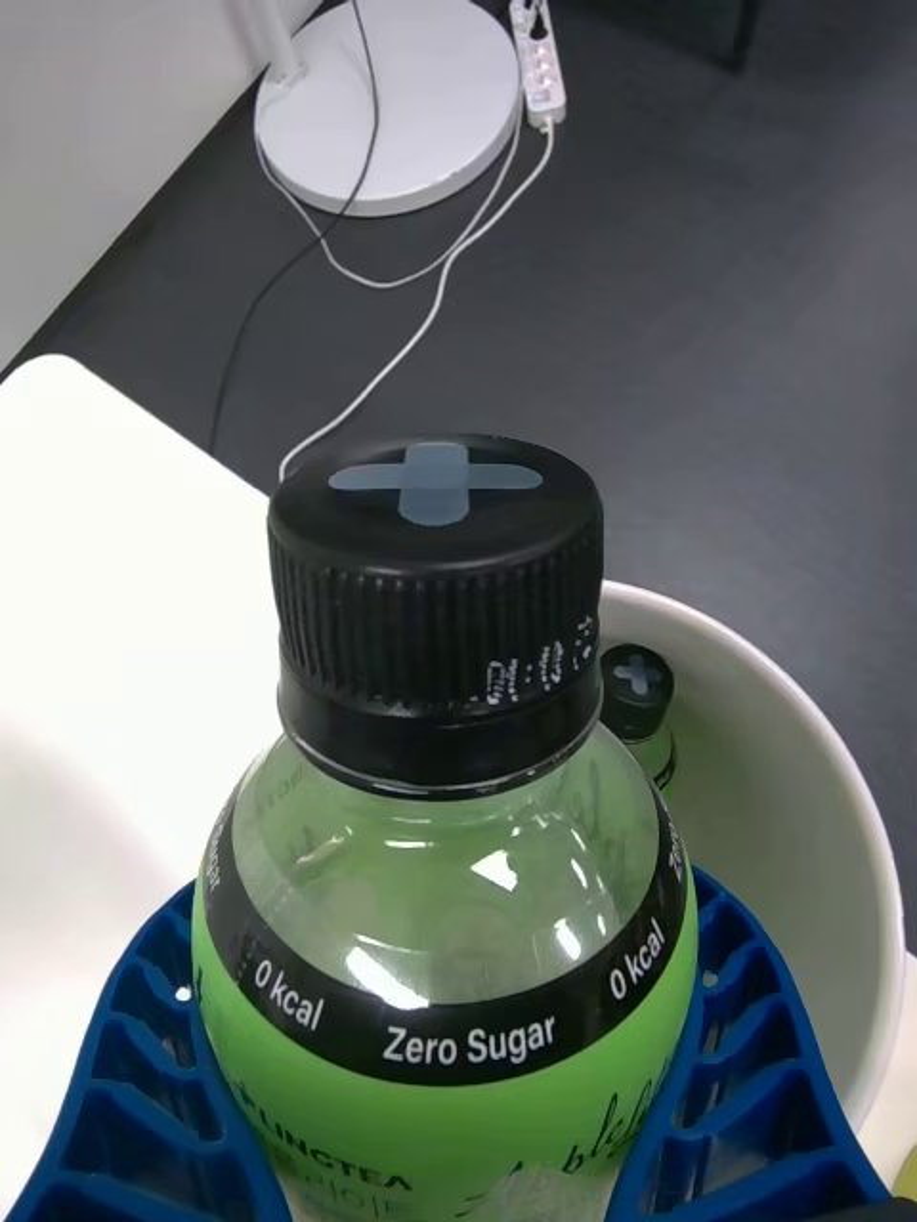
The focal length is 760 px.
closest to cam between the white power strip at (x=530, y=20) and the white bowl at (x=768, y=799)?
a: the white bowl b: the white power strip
a: the white bowl

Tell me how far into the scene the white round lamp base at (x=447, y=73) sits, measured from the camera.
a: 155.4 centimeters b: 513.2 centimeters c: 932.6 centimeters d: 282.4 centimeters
a: 155.4 centimeters

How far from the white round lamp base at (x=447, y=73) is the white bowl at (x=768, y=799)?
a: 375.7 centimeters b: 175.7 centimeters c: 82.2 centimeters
b: 175.7 centimeters

